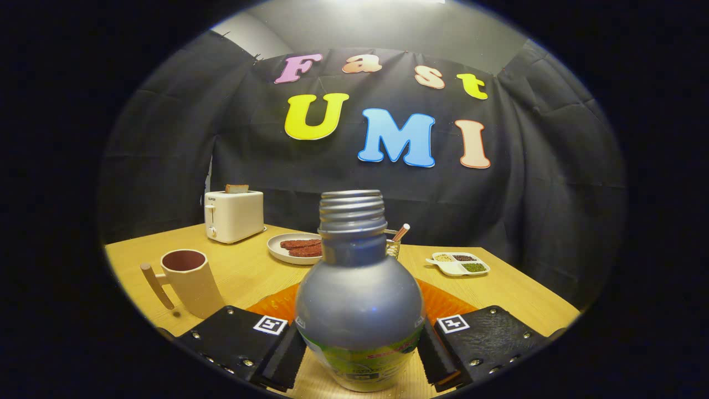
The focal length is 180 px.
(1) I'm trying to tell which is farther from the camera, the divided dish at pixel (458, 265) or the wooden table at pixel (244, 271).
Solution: The divided dish.
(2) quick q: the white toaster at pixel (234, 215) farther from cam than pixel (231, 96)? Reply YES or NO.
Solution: NO.
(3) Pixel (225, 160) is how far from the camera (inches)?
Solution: 31.4 in.
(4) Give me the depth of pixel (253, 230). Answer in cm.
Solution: 55.2 cm.
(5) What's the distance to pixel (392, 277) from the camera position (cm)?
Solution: 7.7 cm.
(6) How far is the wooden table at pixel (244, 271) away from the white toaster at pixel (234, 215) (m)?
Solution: 0.240 m.
